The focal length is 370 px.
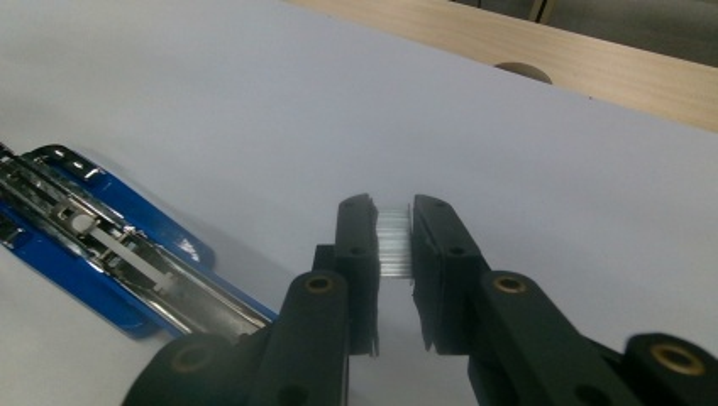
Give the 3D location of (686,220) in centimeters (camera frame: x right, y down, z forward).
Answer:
(16.2, 0.9, 18.0)

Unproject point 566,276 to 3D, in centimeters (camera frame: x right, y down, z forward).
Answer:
(9.5, 3.4, 16.8)

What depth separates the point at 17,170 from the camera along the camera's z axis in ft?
0.591

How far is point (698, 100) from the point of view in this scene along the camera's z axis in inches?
10.00

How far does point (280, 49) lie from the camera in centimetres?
27.3

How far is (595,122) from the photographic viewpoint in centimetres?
22.0

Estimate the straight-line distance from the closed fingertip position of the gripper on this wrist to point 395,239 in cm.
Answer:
2.0

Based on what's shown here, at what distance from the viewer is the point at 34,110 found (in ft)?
0.814

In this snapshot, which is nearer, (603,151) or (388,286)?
(388,286)

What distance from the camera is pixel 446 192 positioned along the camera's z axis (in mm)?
197

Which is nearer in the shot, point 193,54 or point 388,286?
point 388,286

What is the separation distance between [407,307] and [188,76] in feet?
0.723

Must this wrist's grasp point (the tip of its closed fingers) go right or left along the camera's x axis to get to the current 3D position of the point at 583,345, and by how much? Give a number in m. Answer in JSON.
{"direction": "right", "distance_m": 0.024}

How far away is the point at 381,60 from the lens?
10.29 inches

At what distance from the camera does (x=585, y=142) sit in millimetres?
211

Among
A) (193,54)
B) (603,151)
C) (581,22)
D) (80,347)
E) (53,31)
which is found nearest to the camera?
(80,347)

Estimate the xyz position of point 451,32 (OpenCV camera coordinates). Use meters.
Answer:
(0.080, -0.145, 0.314)

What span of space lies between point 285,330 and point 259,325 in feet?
0.232

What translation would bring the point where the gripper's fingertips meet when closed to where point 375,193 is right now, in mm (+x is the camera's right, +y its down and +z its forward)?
(0, -11, 86)

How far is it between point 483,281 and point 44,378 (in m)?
0.185

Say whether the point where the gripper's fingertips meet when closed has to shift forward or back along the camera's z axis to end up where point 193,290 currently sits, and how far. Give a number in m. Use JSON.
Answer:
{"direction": "forward", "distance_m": 0.024}

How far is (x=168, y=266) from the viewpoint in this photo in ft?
0.469

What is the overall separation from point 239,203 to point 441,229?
0.141 metres

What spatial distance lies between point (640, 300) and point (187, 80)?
29.4 centimetres

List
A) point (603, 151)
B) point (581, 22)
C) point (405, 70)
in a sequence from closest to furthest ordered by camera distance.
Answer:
point (603, 151) < point (405, 70) < point (581, 22)

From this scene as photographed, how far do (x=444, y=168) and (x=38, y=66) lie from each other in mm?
311

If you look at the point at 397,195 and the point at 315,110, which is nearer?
the point at 397,195
